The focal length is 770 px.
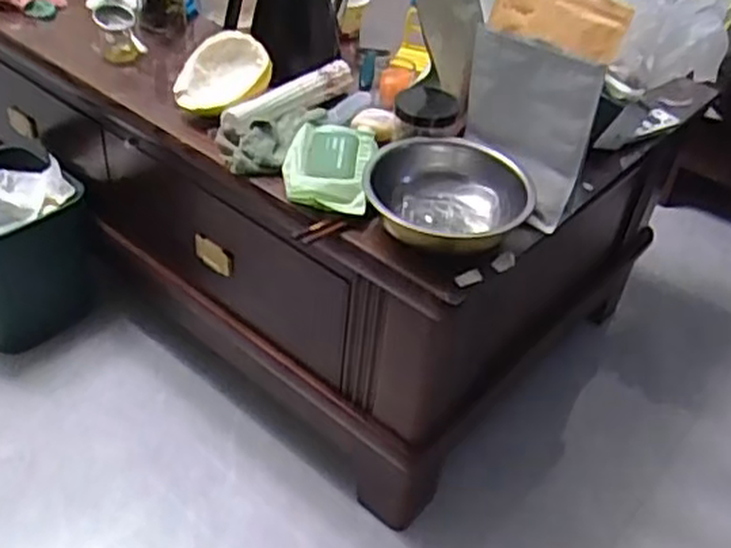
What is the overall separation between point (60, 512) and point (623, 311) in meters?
1.12

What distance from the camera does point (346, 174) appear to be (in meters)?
0.94

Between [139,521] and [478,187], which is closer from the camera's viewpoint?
[478,187]

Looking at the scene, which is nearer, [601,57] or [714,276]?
[601,57]

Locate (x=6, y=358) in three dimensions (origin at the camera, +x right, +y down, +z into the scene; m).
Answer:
(-0.616, 0.145, 1.298)

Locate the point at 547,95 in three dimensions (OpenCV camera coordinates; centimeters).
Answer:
(21.2, -20.9, 90.1)

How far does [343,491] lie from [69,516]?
0.41 meters

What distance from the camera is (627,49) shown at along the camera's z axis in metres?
1.19

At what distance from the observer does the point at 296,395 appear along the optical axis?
1.14 metres

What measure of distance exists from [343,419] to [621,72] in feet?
2.18

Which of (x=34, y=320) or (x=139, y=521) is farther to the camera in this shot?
(x=34, y=320)

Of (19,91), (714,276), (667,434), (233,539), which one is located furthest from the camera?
(714,276)

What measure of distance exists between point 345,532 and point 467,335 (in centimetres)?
36.7

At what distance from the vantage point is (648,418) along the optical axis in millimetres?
1445

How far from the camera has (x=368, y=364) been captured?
101.5cm

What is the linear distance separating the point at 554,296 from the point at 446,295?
438 mm

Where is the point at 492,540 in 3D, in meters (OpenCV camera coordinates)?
(0.190, 0.397, 1.145)

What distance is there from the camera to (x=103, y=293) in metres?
1.34

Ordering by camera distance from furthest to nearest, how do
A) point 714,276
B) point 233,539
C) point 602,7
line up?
point 714,276 → point 233,539 → point 602,7

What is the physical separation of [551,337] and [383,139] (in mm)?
467

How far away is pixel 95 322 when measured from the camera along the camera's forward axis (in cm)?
135.8

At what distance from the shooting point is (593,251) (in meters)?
1.28

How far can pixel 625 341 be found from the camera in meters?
1.54
